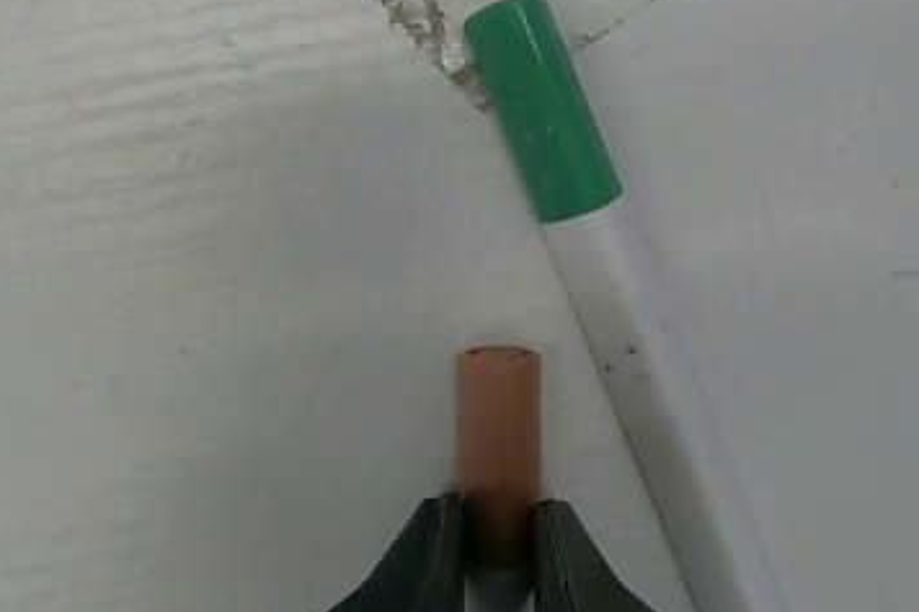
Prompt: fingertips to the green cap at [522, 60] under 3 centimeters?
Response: no

